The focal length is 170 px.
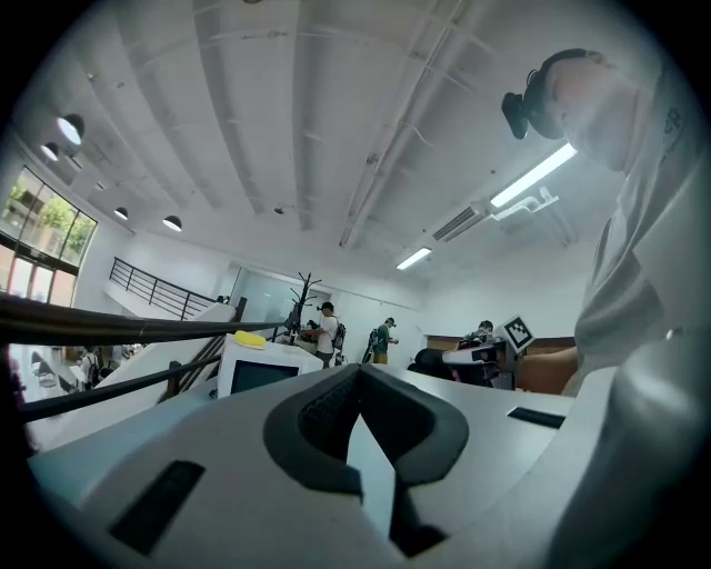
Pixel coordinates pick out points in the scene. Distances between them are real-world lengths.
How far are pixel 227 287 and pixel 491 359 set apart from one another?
679.6 cm

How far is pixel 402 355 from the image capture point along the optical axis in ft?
14.805

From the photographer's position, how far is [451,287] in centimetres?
401.7

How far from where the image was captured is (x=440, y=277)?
4.523 metres

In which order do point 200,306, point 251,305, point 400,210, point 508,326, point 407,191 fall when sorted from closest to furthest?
1. point 508,326
2. point 407,191
3. point 400,210
4. point 200,306
5. point 251,305

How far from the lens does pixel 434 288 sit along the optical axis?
467.6cm

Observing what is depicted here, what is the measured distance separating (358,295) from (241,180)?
13.124 feet

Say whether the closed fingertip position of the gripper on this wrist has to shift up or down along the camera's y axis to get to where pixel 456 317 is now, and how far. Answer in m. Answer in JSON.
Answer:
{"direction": "down", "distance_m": 0.719}

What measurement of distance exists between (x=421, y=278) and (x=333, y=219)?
10.502 ft

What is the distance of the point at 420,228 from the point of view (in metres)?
3.249

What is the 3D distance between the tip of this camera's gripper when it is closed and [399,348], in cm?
491.8

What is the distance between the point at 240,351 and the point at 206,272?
4994 mm

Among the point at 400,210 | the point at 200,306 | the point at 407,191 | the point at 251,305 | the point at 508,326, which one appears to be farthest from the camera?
the point at 251,305

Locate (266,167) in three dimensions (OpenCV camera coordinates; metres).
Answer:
(-1.783, -2.316, 2.662)

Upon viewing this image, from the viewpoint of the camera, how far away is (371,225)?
11.903 feet

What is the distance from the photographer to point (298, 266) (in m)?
4.386

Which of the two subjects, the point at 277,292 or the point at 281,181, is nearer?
the point at 281,181

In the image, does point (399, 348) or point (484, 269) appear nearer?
point (484, 269)

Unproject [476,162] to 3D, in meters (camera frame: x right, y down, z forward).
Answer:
(1.538, -1.585, 1.614)

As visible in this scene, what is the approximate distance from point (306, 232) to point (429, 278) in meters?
3.974

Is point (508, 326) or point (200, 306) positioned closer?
point (508, 326)

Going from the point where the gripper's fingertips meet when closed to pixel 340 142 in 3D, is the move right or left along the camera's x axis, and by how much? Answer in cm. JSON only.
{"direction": "left", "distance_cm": 24.8}

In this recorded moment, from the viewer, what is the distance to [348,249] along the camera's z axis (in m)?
4.744

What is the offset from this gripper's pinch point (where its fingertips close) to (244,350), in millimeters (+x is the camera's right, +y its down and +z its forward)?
(-441, 201, 446)

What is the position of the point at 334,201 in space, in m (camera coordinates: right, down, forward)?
(-0.462, -1.751, 3.294)

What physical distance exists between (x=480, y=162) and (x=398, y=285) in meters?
3.685

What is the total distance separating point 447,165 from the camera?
5.959 ft
